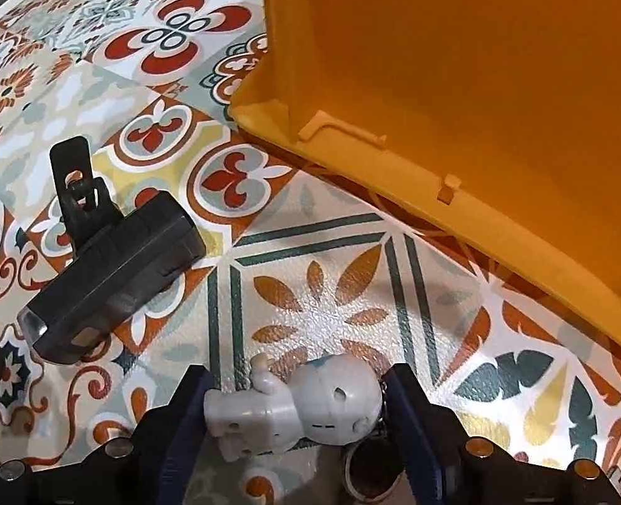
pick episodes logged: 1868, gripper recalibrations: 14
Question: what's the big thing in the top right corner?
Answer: an orange plastic bin or lid

Question: Please estimate how far the table at x=354, y=301 lies from pixel x=460, y=52. Answer in a sentence.
Answer: Going straight from the table at x=354, y=301 to pixel x=460, y=52 covers 9.0 centimeters.

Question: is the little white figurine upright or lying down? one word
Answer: Lying

Question: So is the table at x=354, y=301 further from the camera than 8 centimeters, would you say?
Answer: Yes.

Question: I need to know which is nearer the camera, the small white robot figurine at x=292, y=408 or pixel x=462, y=469. Answer in a sentence.
Answer: Of the small white robot figurine at x=292, y=408 and pixel x=462, y=469, the camera is closer to pixel x=462, y=469.

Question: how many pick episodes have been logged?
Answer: 1868 episodes

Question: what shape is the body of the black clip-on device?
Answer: It's a long rectangular block.

Question: Estimate how far pixel x=314, y=38 lies from the small white robot figurine at x=292, y=408 in the physical scene. Answer in a sentence.
Answer: The 3D distance between the small white robot figurine at x=292, y=408 and pixel x=314, y=38 comes to 11.2 centimeters.

